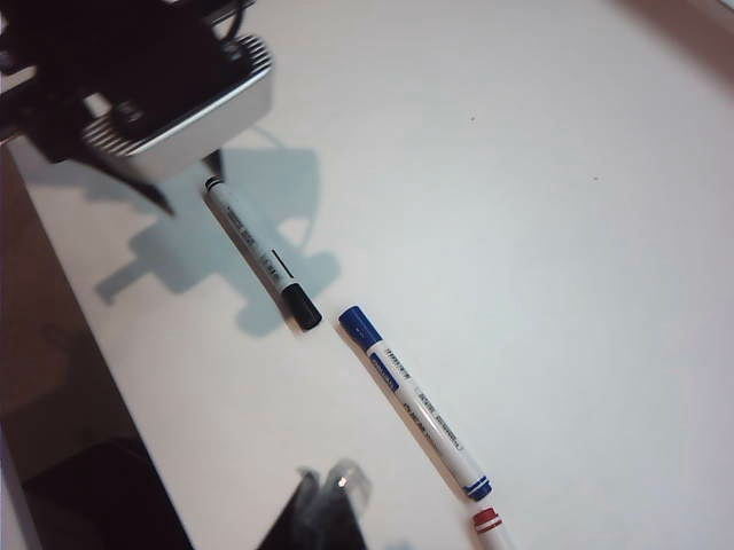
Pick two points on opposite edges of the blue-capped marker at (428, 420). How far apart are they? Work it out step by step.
Actual size ~ 14.3 cm
Endpoints: (346, 309), (485, 497)
Size in the image = sqrt((485 - 346)**2 + (497 - 309)**2) = 234 px
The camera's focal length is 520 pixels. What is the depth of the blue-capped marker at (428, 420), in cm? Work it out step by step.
Depth = focal length * actual size / size in the image = 520 * 14.3 / 234 = 31.8 cm
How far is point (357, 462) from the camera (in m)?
0.32
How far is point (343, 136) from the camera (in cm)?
44.5
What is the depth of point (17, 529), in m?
0.30
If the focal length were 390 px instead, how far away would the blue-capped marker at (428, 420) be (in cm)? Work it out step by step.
Depth = focal length * actual size / size in the image = 390 * 14.3 / 234 = 23.8 cm
